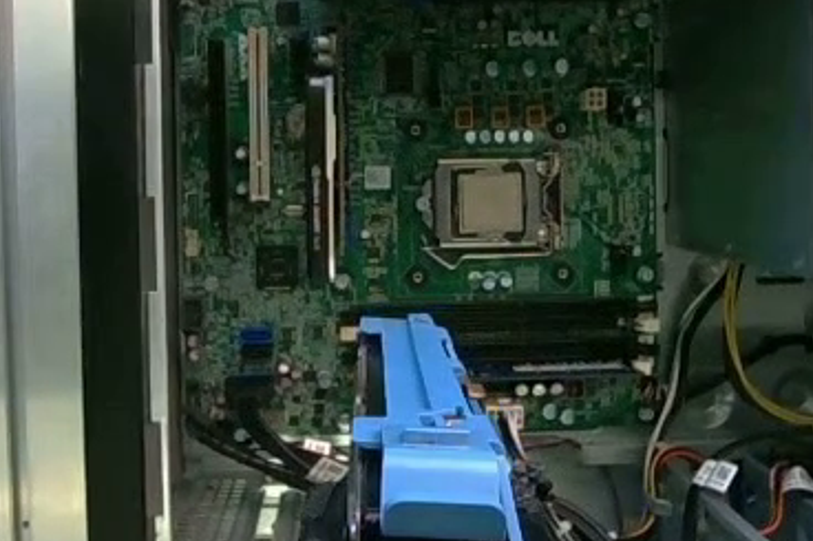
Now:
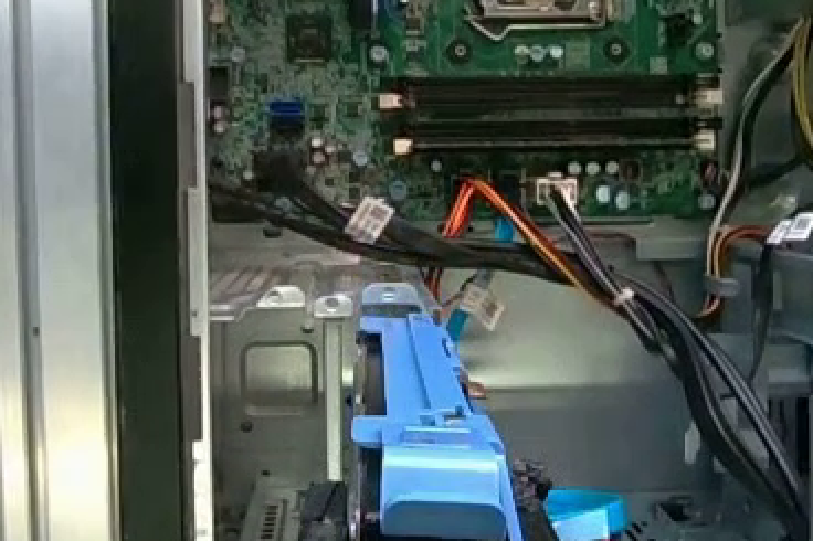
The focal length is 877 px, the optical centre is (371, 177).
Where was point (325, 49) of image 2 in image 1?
[292, 277]
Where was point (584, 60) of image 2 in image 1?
[533, 284]
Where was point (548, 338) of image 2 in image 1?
hidden
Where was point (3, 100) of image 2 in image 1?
out of view
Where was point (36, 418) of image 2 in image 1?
out of view
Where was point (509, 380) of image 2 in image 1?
out of view
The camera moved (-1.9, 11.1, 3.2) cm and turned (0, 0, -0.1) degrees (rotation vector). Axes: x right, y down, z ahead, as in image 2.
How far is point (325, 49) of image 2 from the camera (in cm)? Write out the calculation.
In image 1: (292, 277)
Lens distortion: small
Without the rotation = (292, 277) rotated by (0, 0, 0.1) degrees = (292, 277)
Parallax in y = 277 − 49 = 228 px
Pixels from centre = 277 − 177 = 100 px
Depth = (focal length × move down − pixels from centre × move ahead) / parallax = (877 × 11.1 − 100 × 3.2) / 228 = (9734.7 − 320) / 228 = 9414.7 / 228 = 41.3 cm
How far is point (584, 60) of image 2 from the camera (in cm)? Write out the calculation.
In image 1: (533, 284)
Lens distortion: small
Without the rotation = (533, 284) rotated by (0, 0, 0.1) degrees = (533, 284)
Parallax in y = 284 − 60 = 224 px
Pixels from centre = 284 − 177 = 107 px
Depth = (focal length × move down − pixels from centre × move ahead) / parallax = (877 × 11.1 − 107 × 3.2) / 224 = (9734.7 − 342.4) / 224 = 9392.3 / 224 = 41.9 cm
